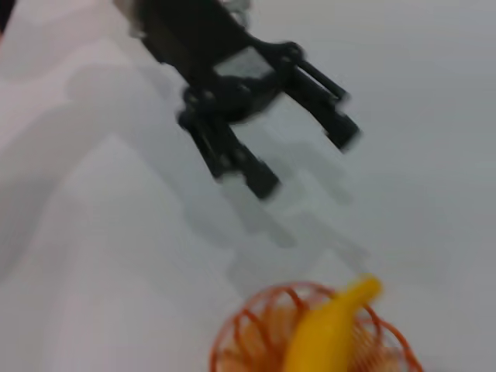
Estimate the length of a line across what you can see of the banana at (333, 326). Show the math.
True size: about 2.8 cm
Opposite edges: (306, 314), (352, 334)
Size in pixels = sqrt((352 - 306)^2 + (334 - 314)^2) = 50 px
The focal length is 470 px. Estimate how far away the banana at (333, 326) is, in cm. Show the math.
Depth = focal length * true size / size in pixels = 470 * 2.8 / 50 = 26.3 cm
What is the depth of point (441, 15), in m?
0.568
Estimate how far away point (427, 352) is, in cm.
31.5
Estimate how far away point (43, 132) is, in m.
0.413
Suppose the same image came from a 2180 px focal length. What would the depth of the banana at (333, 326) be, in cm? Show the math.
Depth = focal length * true size / size in pixels = 2180 * 2.8 / 50 = 122.1 cm
